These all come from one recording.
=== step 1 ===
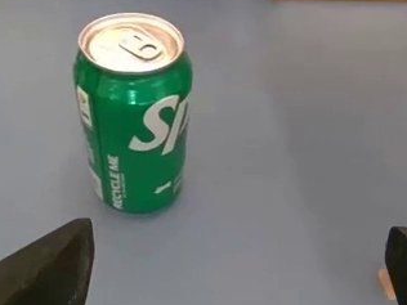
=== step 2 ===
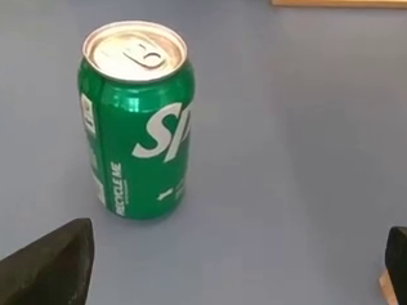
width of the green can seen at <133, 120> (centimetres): 6.0
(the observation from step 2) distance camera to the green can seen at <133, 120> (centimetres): 21.9
